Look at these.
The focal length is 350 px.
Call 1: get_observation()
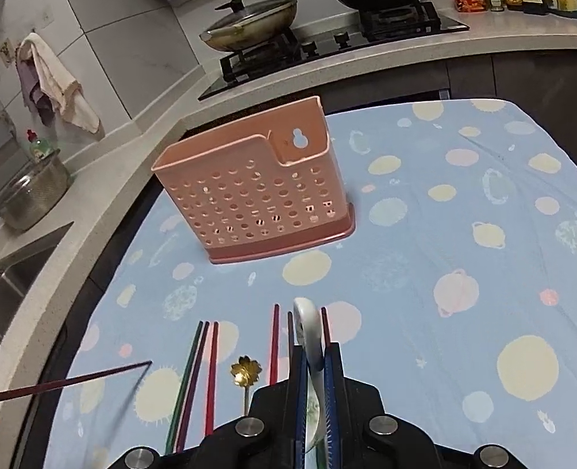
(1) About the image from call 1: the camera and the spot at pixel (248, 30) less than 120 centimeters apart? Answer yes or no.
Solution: yes
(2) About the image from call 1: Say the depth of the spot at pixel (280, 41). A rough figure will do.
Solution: 100 centimeters
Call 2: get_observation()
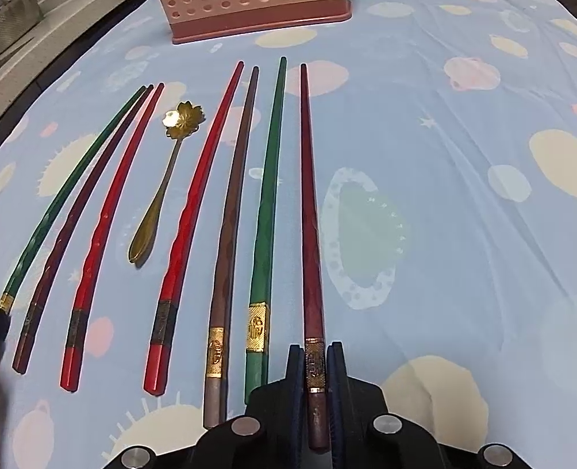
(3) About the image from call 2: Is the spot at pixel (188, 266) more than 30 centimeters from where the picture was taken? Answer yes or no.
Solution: no
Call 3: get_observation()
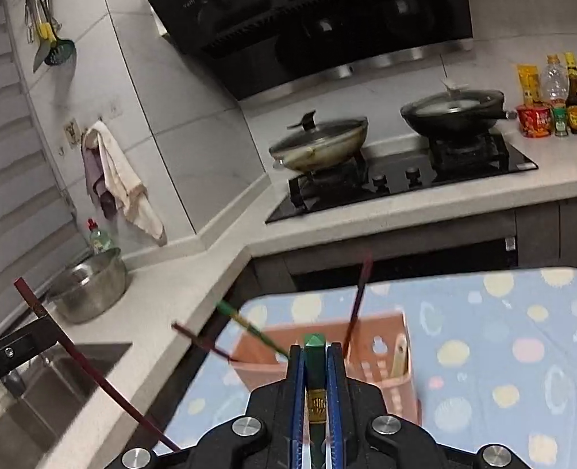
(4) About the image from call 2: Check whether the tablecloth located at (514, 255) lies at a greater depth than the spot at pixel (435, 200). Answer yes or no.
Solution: no
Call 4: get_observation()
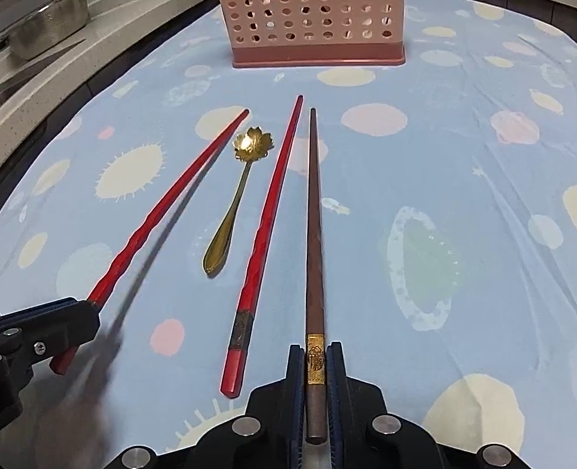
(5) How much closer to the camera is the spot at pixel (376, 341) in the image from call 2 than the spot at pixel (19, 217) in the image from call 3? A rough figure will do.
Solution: 76 centimeters
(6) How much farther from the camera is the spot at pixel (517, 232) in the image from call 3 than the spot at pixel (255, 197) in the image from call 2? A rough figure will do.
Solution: 55 centimeters
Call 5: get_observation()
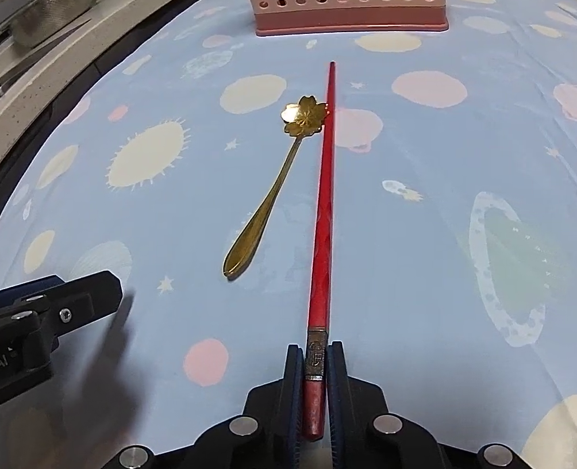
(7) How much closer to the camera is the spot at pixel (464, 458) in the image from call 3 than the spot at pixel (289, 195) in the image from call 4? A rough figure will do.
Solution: 15 centimeters
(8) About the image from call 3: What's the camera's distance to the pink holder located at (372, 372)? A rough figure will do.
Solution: 38 centimeters
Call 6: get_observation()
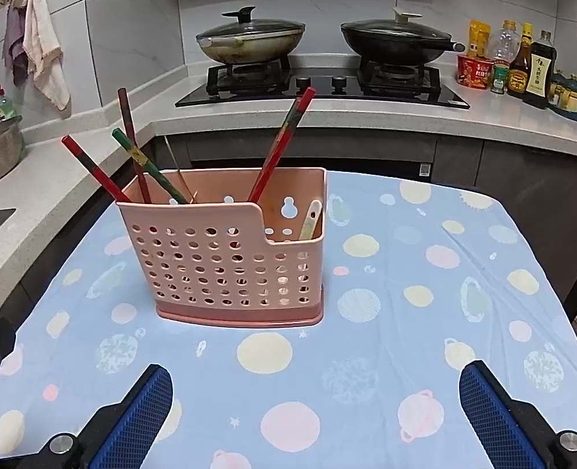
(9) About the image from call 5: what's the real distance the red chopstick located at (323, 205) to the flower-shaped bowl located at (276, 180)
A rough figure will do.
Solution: 3 centimeters
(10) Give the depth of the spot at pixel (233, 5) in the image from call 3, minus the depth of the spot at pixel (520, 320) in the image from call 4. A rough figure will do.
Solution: 74 centimeters
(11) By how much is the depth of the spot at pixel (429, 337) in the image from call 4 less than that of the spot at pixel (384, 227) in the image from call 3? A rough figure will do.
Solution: 66 centimeters
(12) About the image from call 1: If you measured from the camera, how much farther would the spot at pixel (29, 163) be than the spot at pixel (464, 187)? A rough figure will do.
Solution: 58 centimeters
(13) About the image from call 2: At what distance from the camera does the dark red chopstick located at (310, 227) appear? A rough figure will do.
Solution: 16 centimeters
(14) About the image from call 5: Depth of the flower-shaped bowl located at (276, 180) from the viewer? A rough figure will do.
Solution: 18 centimeters
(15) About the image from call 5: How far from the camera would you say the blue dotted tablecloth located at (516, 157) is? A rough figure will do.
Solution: 16 centimeters
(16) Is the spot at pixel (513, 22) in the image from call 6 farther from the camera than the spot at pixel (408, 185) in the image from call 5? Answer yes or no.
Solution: yes
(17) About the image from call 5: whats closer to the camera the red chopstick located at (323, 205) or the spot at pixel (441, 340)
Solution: the spot at pixel (441, 340)
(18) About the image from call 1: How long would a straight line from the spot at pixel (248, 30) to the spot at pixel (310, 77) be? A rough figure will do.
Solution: 29 centimeters
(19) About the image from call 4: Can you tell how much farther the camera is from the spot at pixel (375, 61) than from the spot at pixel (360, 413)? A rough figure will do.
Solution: 24 centimeters
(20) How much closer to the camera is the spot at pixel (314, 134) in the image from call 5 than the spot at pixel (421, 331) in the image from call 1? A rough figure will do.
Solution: 7 centimeters
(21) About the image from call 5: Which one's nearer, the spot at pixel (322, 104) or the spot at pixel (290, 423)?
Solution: the spot at pixel (290, 423)
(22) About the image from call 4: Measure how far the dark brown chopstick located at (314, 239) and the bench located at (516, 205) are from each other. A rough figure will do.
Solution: 12 centimeters
